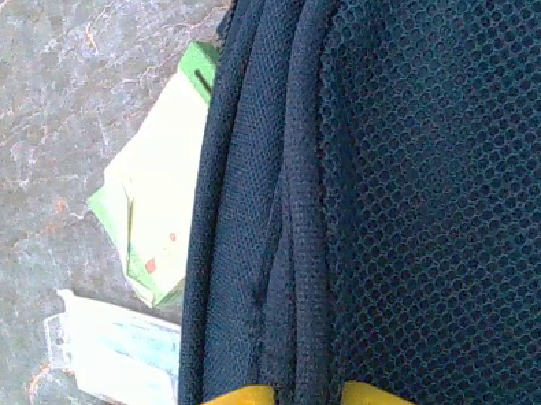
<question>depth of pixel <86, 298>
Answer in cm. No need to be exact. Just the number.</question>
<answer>45</answer>
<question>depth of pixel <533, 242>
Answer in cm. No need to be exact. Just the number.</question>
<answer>10</answer>
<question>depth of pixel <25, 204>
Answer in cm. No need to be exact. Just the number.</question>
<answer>49</answer>
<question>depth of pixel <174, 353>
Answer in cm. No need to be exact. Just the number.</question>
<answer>38</answer>
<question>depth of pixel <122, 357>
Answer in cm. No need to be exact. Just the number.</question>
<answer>43</answer>
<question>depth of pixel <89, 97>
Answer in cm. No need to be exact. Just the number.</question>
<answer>41</answer>
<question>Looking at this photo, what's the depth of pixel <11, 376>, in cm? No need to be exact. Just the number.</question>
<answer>57</answer>
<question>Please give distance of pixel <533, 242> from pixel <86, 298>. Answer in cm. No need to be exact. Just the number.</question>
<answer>41</answer>
